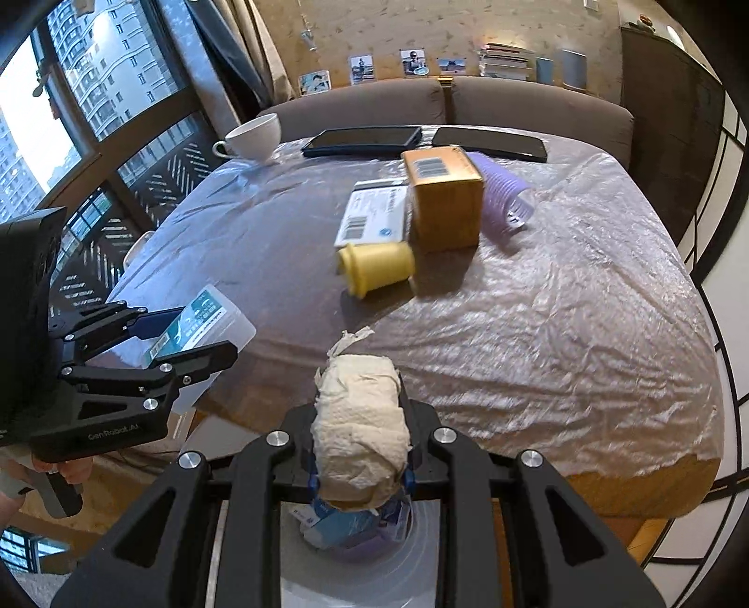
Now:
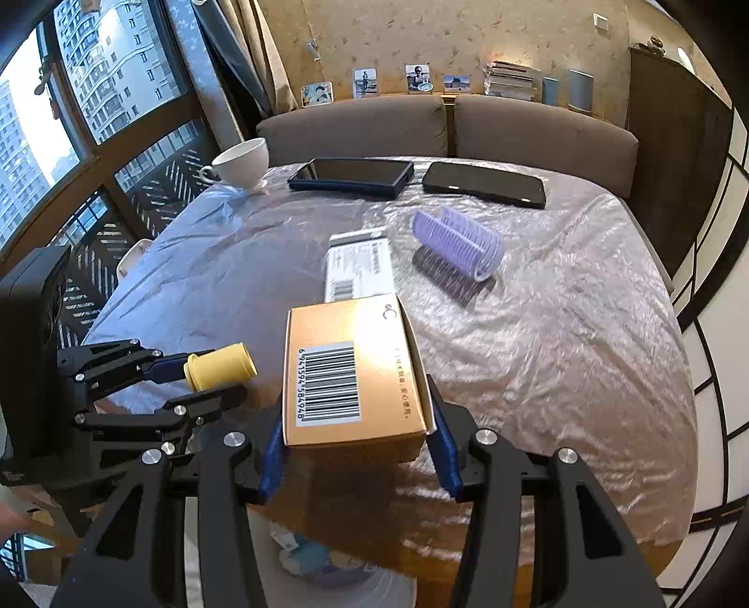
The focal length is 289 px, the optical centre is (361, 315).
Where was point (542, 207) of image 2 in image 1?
[544, 161]
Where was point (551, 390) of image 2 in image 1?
[575, 303]
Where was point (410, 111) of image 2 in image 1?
[408, 94]
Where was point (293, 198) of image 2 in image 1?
[308, 163]
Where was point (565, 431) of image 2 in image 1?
[594, 340]
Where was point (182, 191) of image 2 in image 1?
[184, 184]
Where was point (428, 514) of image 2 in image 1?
[477, 422]
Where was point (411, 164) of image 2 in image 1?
[419, 129]
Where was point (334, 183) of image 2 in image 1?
[347, 147]
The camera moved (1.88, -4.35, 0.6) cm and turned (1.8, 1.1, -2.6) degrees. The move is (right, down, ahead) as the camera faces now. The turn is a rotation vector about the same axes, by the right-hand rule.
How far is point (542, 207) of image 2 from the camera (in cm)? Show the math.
In image 1: (544, 161)
Lens distortion: too large to triangulate
Depth: about 25.1 cm
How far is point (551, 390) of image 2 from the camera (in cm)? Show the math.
In image 1: (575, 303)
Lens distortion: too large to triangulate
Depth: about 14.8 cm
